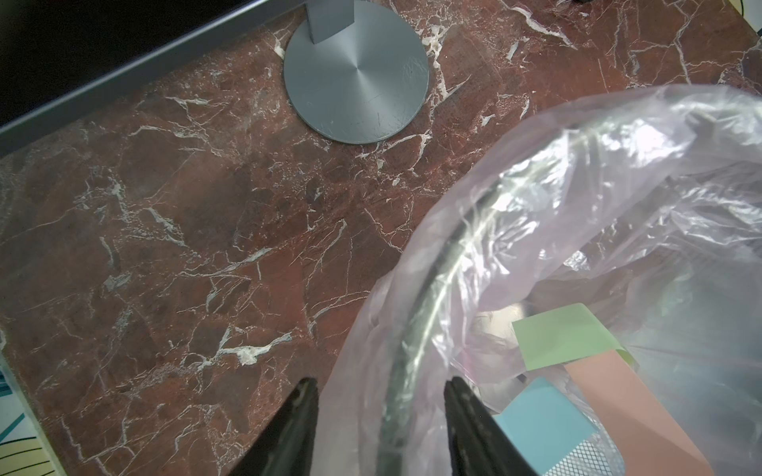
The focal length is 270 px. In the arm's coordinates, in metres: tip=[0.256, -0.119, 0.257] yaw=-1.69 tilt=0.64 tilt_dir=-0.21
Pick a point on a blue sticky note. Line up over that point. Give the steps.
Blue sticky note: at (543, 423)
Spot straight below the gripper: (380, 387)
Gap right in the image ≈ 0.153 m
Gap up in the image ≈ -0.077 m
Image right, in the arm's axes = (cos(yaw), sin(yaw)) = (cos(-1.69), sin(-1.69)) = (-0.119, -0.993)
Image up, in the arm's axes = (-sin(yaw), cos(yaw)) = (0.993, -0.119)
Move = gap right * image right + gap up * image up = 0.153 * (-0.119, -0.993) + (-0.077) * (0.993, -0.119) = (-0.095, -0.143) m
New position = tip + move = (0.256, -0.119) + (-0.095, -0.143) = (0.161, -0.262) m
Distance to move = sqrt((-0.095)^2 + (-0.143)^2) = 0.172 m
Lined up before moving (within 0.02 m)? 0.172 >= 0.02, so no
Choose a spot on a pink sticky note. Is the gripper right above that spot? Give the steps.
Pink sticky note: at (657, 448)
Spot straight below the gripper: (380, 387)
Gap right in the image ≈ 0.174 m
Gap up in the image ≈ -0.059 m
Image right, in the arm's axes = (cos(yaw), sin(yaw)) = (cos(-1.69), sin(-1.69)) = (-0.119, -0.993)
Image up, in the arm's axes = (-sin(yaw), cos(yaw)) = (0.993, -0.119)
Move = gap right * image right + gap up * image up = 0.174 * (-0.119, -0.993) + (-0.059) * (0.993, -0.119) = (-0.079, -0.166) m
New position = tip + move = (0.256, -0.119) + (-0.079, -0.166) = (0.177, -0.285) m
Distance to move = sqrt((-0.079)^2 + (-0.166)^2) = 0.184 m
Lined up (within 0.02 m)? 0.184 >= 0.02, so no
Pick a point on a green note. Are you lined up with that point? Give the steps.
Green note: at (559, 336)
Spot straight below the gripper: (380, 387)
Gap right in the image ≈ 0.146 m
Gap up in the image ≈ -0.003 m
Image right, in the arm's axes = (cos(yaw), sin(yaw)) = (cos(-1.69), sin(-1.69)) = (-0.119, -0.993)
Image up, in the arm's axes = (-sin(yaw), cos(yaw)) = (0.993, -0.119)
Move = gap right * image right + gap up * image up = 0.146 * (-0.119, -0.993) + (-0.003) * (0.993, -0.119) = (-0.020, -0.145) m
New position = tip + move = (0.256, -0.119) + (-0.020, -0.145) = (0.236, -0.264) m
Distance to move = sqrt((-0.020)^2 + (-0.145)^2) = 0.146 m
Lined up (within 0.02 m)? 0.146 >= 0.02, so no
